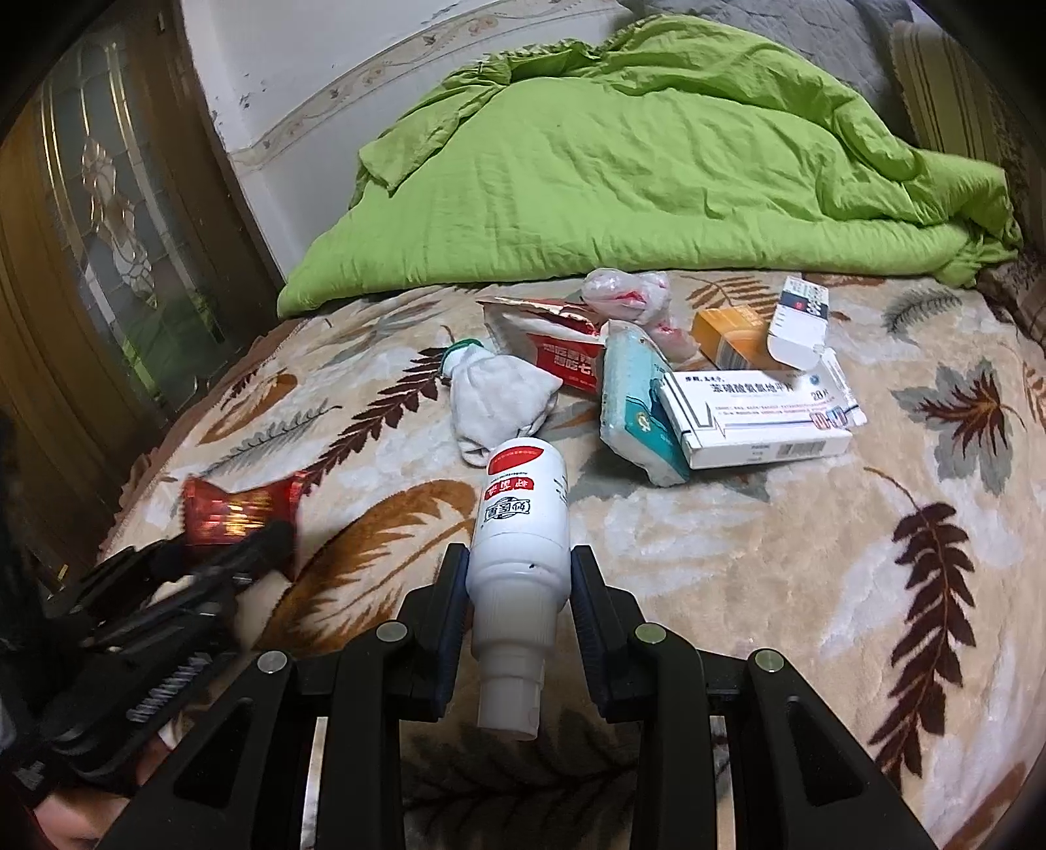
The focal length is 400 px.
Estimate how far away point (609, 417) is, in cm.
17.5
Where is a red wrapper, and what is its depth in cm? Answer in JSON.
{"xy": [236, 507], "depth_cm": 14.5}
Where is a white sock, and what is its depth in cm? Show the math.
Location: (496, 399)
Edge pixels: (463, 460), (509, 355)
Size in pixels = √((509 − 463)² + (460 − 355)²) = 115 px
Real size ≈ 7.0 cm
Depth = focal length × real size ÷ size in pixels = 400 × 7.0 ÷ 115 = 24.3 cm
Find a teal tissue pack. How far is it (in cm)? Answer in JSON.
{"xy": [637, 408], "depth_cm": 17.7}
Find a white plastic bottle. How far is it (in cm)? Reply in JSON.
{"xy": [519, 523], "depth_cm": 11.1}
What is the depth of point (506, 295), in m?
0.46
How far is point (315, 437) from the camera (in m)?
0.31
